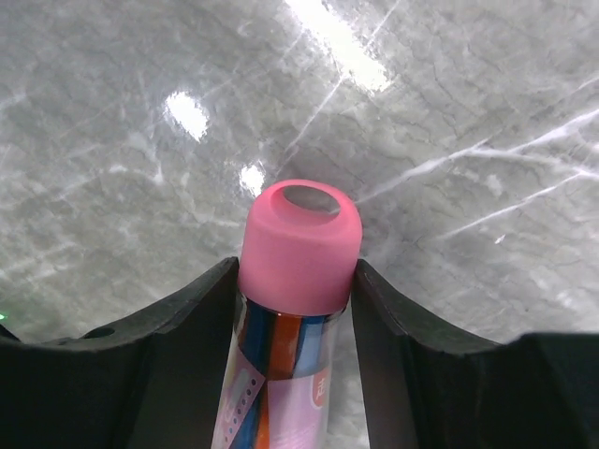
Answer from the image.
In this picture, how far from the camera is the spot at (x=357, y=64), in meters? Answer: 0.140
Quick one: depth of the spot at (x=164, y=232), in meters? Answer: 0.164
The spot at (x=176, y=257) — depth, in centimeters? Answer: 16.7
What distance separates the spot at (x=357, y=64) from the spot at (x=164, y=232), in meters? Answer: 0.108
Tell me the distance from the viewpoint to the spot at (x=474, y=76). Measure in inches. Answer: 5.4
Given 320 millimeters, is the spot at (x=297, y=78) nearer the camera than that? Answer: Yes.
